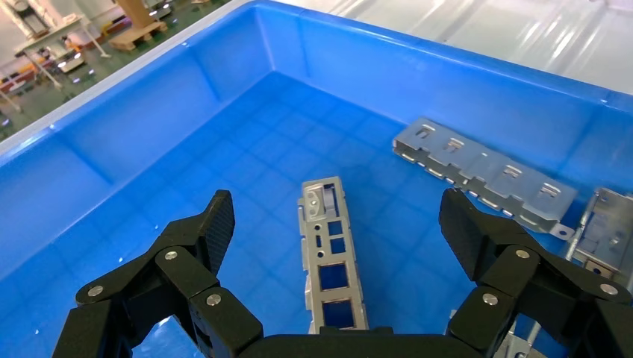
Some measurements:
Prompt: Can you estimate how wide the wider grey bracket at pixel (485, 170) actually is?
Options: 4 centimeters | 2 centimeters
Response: 4 centimeters

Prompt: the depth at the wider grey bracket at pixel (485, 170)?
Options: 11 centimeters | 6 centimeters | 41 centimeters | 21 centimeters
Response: 21 centimeters

